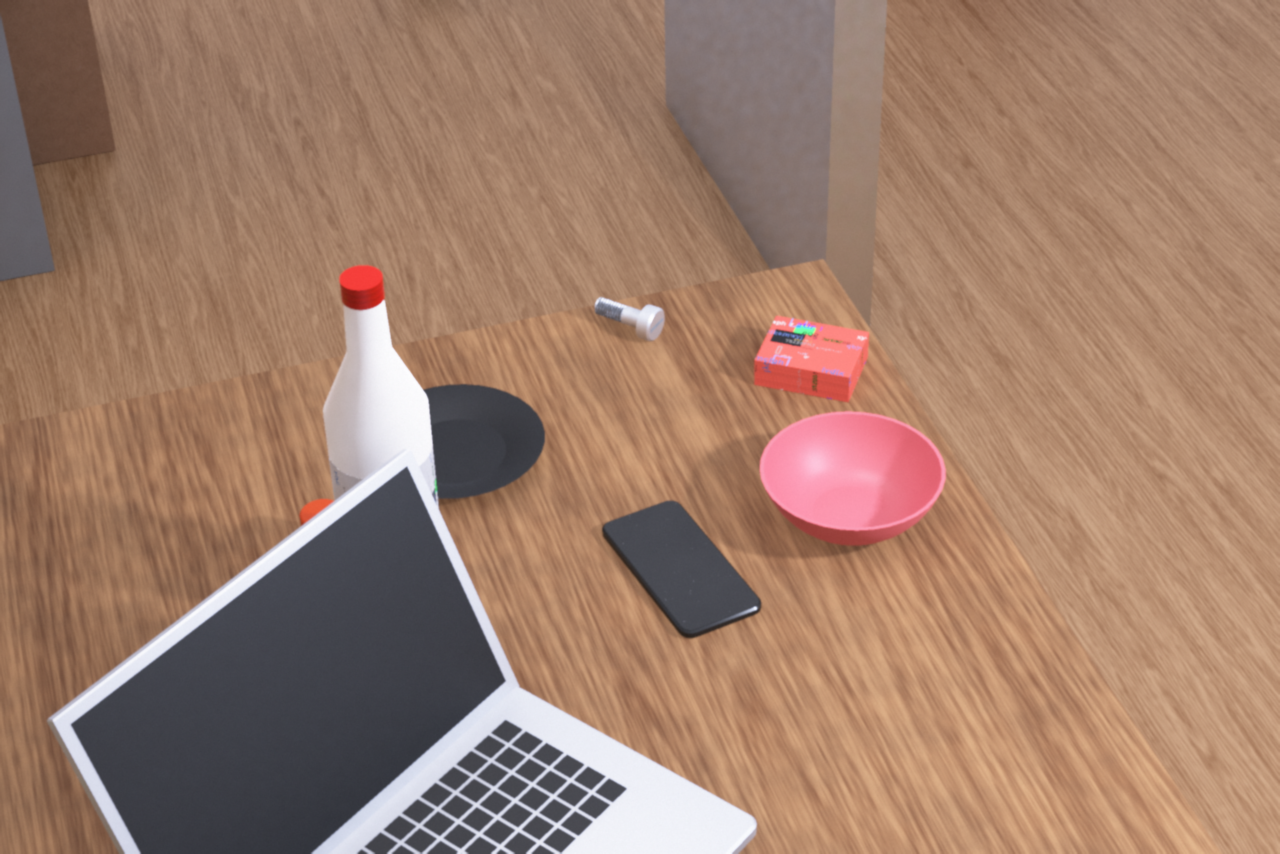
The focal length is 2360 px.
The camera is separated from the plate at pixel 480,438 by 1.97 m.
In the comparison between the phone at pixel 681,569 and the point at 277,624, the closer to the camera is the point at 277,624.
The front-to-back separation from the bolt at pixel 633,317 back to the point at 1243,766 is 0.58 m.
The z-distance from the camera to the point at 42,362 is 3.28 m.
Along the camera's viewing axis, the box at pixel 811,358 is 2.00 m out.
Measured from the camera, the point at 241,500 is 1.92 m away.
From the viewpoint of this photo, the point at 375,726 is 1.63 m away.
